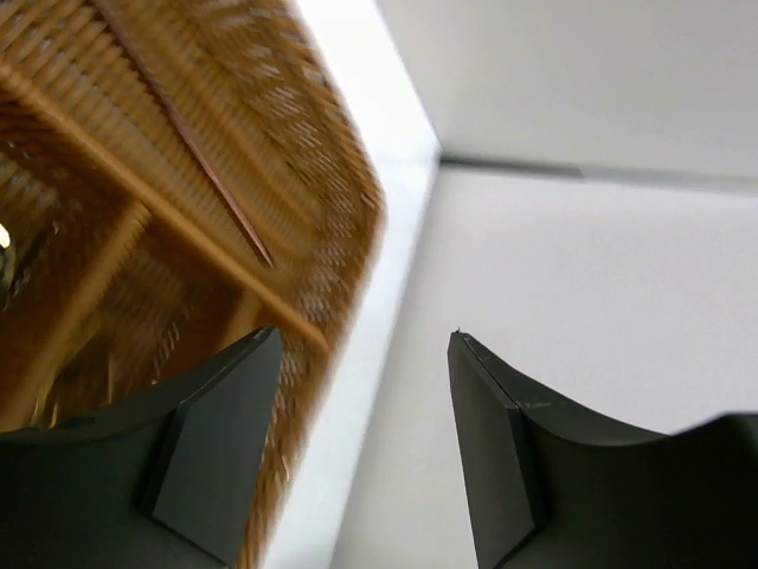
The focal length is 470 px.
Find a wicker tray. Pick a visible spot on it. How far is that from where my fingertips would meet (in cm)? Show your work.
Where the fingertips would meet: pixel (360, 341), depth ≈ 14.9 cm
Wicker tray: pixel (191, 196), depth ≈ 26.9 cm
Ahead = object depth − fingertip depth = 26.9 − 14.9 = 12.0 cm
Right of the fingertips ≈ -10.3 cm
Down from the fingertips ≈ -7.0 cm
Straight-line distance = √(ahead² + right² + down²) = √(12.0² + (-10.3)² + (-7.0)²) = 17.3 cm
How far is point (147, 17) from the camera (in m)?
0.223
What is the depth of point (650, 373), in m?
0.509
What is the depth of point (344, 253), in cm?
36.6
